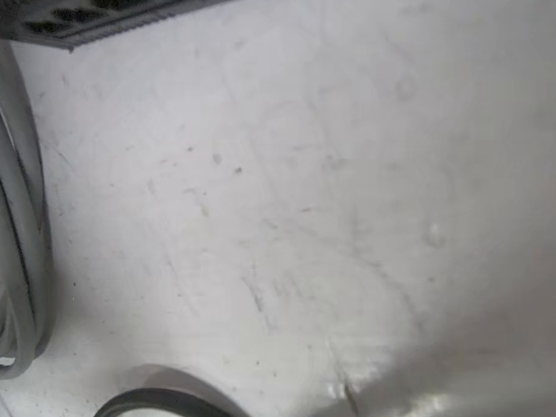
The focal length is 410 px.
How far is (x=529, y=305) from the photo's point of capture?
5.9 cm

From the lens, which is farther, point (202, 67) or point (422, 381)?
point (202, 67)

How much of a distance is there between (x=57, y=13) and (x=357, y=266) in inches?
3.02

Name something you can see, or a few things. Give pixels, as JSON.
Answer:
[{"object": "black cable", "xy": [156, 397]}]

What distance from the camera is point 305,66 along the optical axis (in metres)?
0.077

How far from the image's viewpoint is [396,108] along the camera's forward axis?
6.8 cm

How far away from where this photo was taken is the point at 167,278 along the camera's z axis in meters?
0.114

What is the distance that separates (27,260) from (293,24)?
126 mm

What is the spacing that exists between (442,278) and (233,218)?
47 mm

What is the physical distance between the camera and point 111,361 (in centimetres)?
14.5

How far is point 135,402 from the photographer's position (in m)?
0.130

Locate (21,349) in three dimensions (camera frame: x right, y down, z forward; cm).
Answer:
(-10.4, 5.5, 16.7)

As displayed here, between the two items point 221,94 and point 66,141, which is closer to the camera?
point 221,94

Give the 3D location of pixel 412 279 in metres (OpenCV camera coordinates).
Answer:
(0.024, 0.012, 0.070)

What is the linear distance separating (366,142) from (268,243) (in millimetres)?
30

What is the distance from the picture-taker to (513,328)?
0.200 feet

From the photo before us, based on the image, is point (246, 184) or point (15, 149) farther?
point (15, 149)

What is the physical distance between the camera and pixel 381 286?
0.244ft
